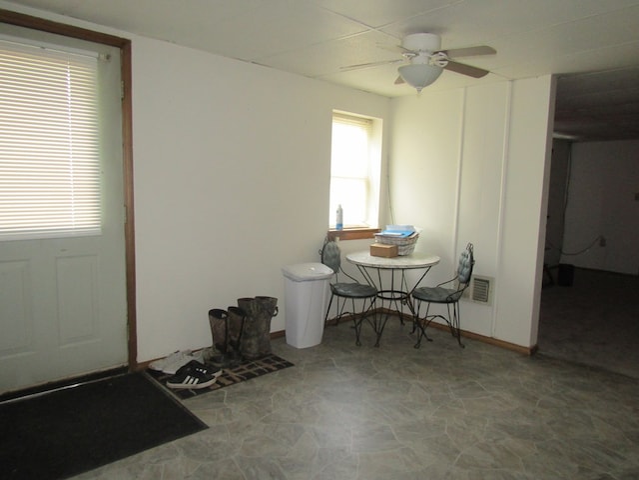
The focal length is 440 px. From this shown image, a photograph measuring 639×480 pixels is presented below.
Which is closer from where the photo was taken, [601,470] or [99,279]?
[601,470]

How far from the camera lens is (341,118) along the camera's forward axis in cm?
451

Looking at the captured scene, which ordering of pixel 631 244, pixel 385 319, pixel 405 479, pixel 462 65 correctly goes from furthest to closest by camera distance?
pixel 631 244
pixel 385 319
pixel 462 65
pixel 405 479

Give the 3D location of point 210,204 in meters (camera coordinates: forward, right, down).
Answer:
(3.45, -0.86, -0.28)

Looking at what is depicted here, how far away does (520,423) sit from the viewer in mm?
2633

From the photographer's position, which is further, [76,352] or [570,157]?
[570,157]

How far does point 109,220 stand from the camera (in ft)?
9.91

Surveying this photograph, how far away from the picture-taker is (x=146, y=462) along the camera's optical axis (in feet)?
7.08

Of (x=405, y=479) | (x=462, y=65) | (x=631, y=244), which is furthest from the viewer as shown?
(x=631, y=244)

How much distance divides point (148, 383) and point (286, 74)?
269cm

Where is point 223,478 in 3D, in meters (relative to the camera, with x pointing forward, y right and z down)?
(2.06, -0.45, 1.12)

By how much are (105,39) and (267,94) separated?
4.19 feet

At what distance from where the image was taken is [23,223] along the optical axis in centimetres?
269

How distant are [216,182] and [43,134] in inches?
46.5

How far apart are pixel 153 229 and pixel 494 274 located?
294cm

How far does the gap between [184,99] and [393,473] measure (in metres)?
2.77

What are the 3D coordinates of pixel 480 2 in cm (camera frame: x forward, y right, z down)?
(224, 82, -121)

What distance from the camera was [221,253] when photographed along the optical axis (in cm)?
355

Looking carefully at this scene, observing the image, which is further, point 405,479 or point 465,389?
point 465,389

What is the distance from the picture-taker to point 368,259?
12.9 ft

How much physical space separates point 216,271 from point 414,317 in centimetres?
196

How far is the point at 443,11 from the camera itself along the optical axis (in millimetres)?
2361

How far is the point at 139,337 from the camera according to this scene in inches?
125
